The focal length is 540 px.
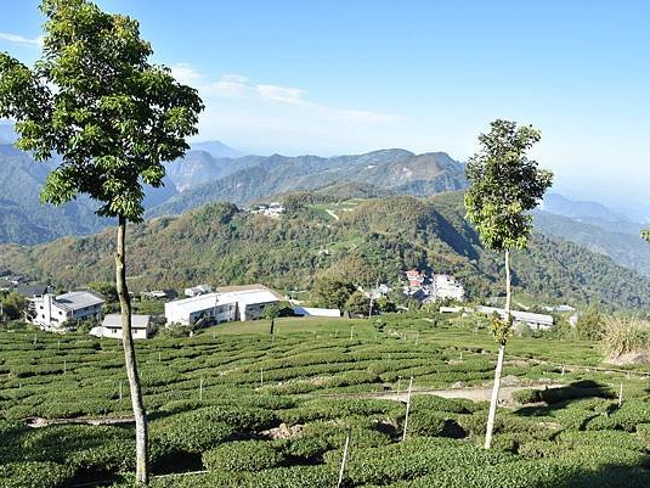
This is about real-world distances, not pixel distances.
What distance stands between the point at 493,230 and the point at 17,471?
16.0m

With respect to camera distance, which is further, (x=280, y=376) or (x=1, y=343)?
(x=1, y=343)

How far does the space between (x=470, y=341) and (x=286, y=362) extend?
3239cm

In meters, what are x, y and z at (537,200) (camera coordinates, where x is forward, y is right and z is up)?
(18.46, 7.31, 1.50)

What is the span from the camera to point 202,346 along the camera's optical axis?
64136mm

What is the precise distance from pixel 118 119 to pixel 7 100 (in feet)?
6.89

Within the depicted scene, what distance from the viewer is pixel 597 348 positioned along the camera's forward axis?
2586 inches

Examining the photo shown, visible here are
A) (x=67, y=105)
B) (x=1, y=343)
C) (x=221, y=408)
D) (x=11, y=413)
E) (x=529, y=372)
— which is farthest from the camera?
(x=1, y=343)

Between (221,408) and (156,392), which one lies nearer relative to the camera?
(221,408)

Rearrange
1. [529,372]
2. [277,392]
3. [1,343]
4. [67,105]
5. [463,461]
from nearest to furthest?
1. [67,105]
2. [463,461]
3. [277,392]
4. [529,372]
5. [1,343]

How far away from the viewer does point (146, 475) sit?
40.7ft

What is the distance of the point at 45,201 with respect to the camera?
36.7ft

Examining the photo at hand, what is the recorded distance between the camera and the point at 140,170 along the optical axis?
11.1 meters

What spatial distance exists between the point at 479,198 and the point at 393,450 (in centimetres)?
945

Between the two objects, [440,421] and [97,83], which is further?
[440,421]

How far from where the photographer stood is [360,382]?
4095 centimetres

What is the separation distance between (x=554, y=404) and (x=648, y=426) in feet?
25.6

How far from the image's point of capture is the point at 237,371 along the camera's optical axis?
46.8 meters

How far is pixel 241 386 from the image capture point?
40695mm

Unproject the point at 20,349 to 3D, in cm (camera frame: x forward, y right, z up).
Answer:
(5757, -3280, -1138)

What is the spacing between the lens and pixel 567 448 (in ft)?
72.2

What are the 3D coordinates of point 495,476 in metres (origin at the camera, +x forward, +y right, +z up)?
(15.47, 4.90, -6.69)

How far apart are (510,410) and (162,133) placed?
2715 centimetres
